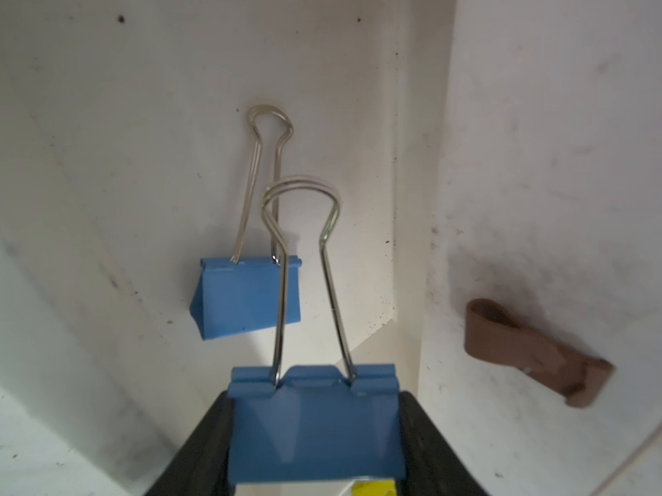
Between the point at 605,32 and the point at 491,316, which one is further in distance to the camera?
the point at 491,316

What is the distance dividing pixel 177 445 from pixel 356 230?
0.467 feet

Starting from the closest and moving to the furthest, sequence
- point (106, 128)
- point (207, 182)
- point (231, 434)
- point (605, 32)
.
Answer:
point (605, 32)
point (231, 434)
point (106, 128)
point (207, 182)

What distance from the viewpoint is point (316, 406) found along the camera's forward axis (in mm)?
84

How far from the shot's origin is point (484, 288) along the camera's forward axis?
11.0cm

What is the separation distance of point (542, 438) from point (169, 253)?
0.563 ft

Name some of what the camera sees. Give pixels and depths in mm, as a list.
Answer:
- blue binder clip (314,430): 83 mm

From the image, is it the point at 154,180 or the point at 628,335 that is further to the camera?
the point at 154,180

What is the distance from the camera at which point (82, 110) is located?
0.314 feet

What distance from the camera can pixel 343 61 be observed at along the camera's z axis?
14.1cm

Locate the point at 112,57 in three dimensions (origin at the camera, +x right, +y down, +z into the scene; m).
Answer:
(-0.076, -0.062, 0.095)

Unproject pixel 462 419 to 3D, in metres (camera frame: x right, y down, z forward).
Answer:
(0.069, 0.084, 0.153)

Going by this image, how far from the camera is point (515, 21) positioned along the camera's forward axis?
0.071m

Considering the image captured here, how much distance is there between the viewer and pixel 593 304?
0.266 feet

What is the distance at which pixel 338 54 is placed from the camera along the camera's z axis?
13.9 centimetres

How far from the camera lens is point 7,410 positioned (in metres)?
0.117

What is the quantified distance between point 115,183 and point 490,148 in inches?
5.33

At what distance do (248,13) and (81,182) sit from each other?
3.54 inches
